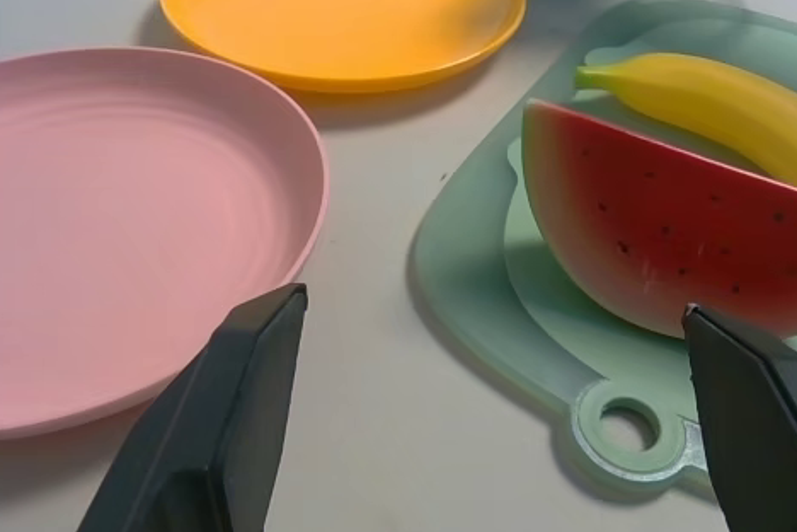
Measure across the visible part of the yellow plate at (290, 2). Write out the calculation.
True size ≈ 19.5 cm
Edge pixels: (160, 2), (525, 2)
Size in the image = 525 - 160 = 365 px
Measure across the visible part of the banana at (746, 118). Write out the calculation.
True size ≈ 3.6 cm
Edge pixels: (733, 149), (765, 79)
Size in the image = sqrt((765 - 733)^2 + (149 - 79)^2) = 77 px
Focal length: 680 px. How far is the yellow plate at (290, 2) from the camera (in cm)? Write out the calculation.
Distance = focal length * true size / size in the image = 680 * 19.5 / 365 = 36.3 cm
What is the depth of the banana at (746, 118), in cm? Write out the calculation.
Distance = focal length * true size / size in the image = 680 * 3.6 / 77 = 31.8 cm
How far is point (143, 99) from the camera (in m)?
0.300
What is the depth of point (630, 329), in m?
0.231
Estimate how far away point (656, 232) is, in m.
0.210
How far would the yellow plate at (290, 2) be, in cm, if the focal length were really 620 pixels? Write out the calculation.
Distance = focal length * true size / size in the image = 620 * 19.5 / 365 = 33.1 cm
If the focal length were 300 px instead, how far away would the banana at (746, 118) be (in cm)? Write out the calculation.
Distance = focal length * true size / size in the image = 300 * 3.6 / 77 = 14.0 cm
